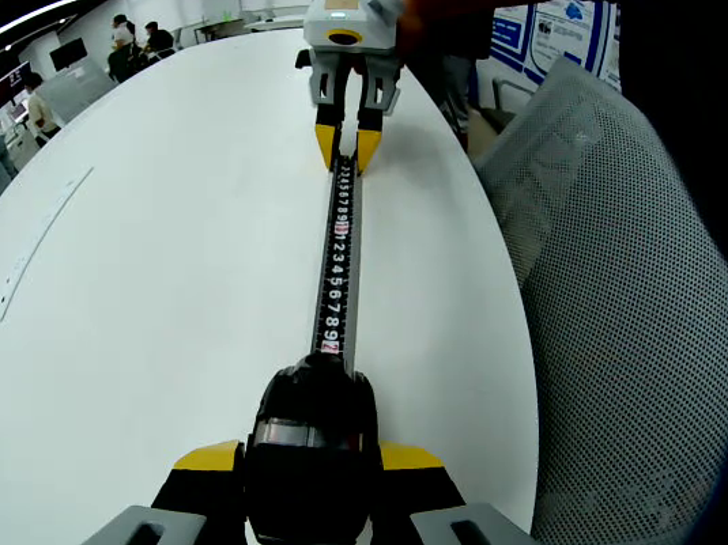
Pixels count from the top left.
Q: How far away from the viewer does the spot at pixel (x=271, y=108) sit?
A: 38.7cm
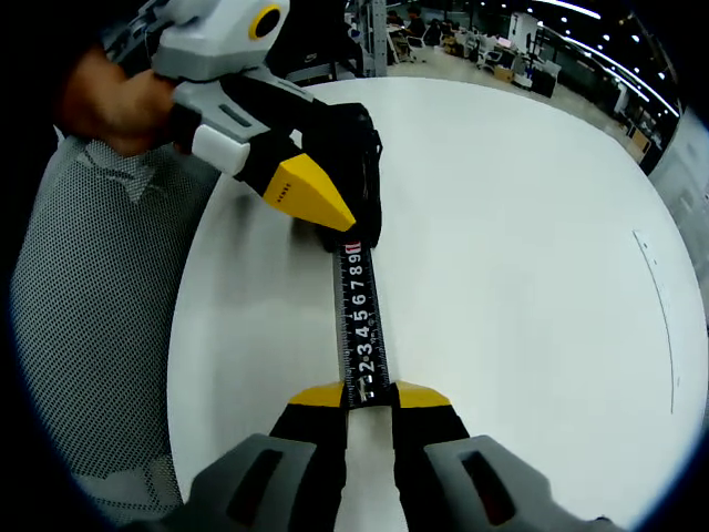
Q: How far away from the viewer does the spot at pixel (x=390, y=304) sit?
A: 15.1cm
